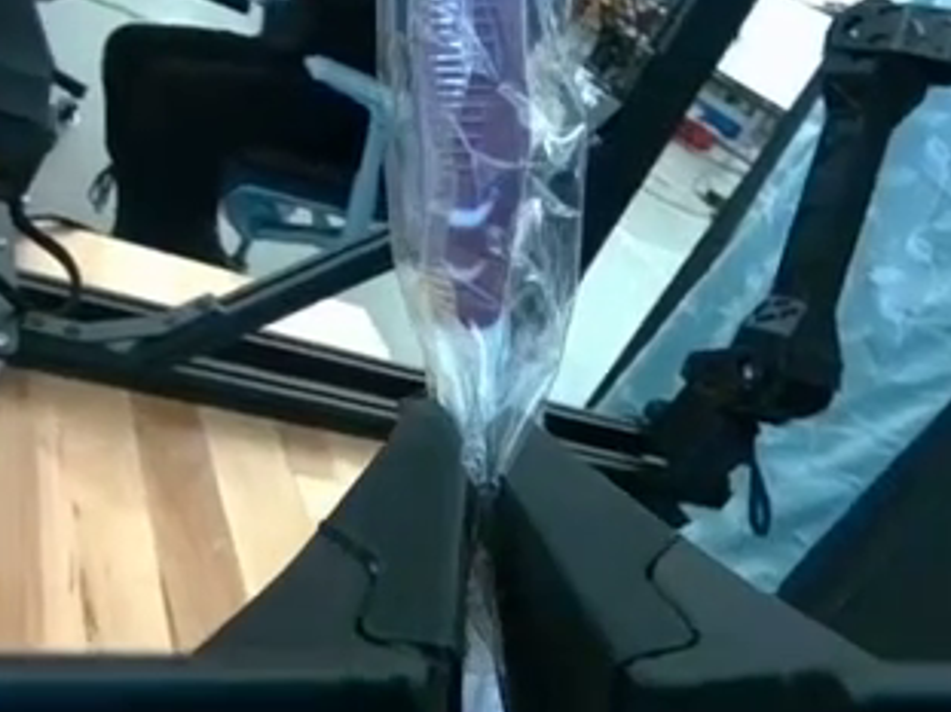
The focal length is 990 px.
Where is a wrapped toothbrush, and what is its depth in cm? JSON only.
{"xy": [463, 74], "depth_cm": 9.4}
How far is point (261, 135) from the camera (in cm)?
205.3
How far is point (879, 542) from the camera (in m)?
2.142
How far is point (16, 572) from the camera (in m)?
0.429
